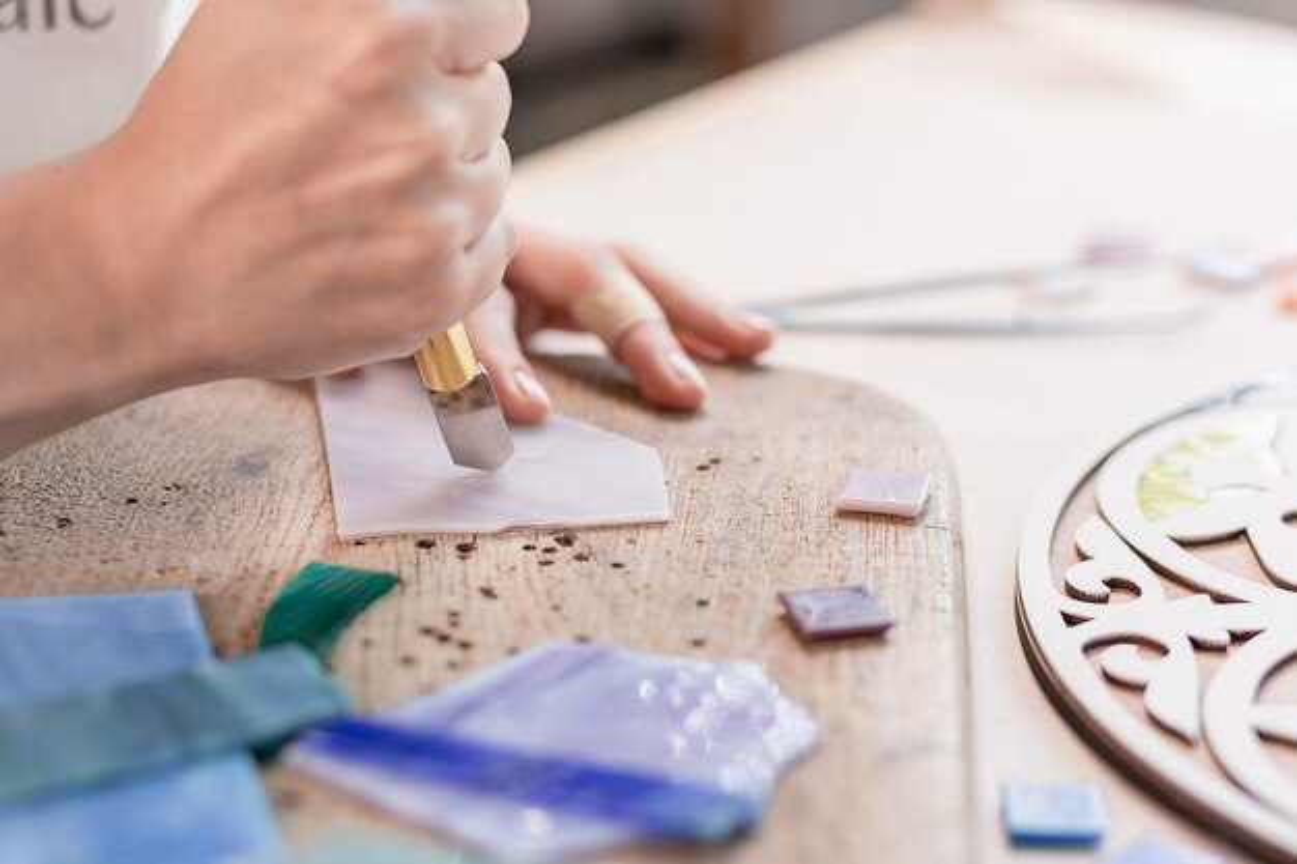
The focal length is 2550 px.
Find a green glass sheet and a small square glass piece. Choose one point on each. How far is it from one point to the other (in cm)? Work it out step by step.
Green glass sheet: pixel (322, 606), depth ≈ 51.6 cm
Small square glass piece: pixel (836, 612), depth ≈ 51.7 cm
Gap in the image plane ≈ 10.4 cm
Depth gap = 51.7 - 51.6 = 0.1 cm
Distance = √(gap in the image plane² + depth gap²) = √(10.4² + 0.1²) = 10.4 cm
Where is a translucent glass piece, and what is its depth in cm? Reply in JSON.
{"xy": [473, 500], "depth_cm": 56.3}
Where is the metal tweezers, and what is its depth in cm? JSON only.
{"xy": [976, 322], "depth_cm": 71.5}
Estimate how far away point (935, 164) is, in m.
0.871
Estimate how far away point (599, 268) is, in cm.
66.4
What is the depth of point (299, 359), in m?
0.513
